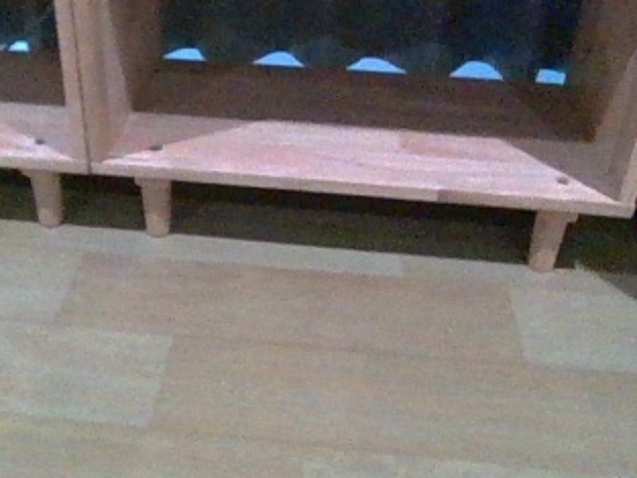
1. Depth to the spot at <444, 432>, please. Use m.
Approx. 0.77 meters
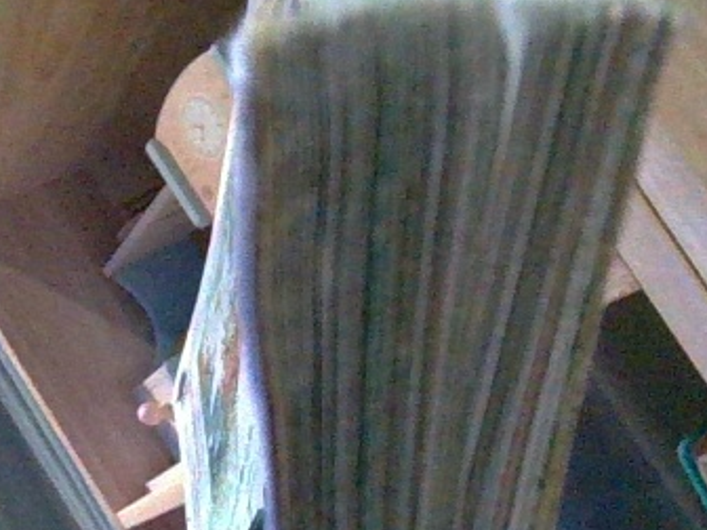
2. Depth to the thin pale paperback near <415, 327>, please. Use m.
Approx. 0.06 meters
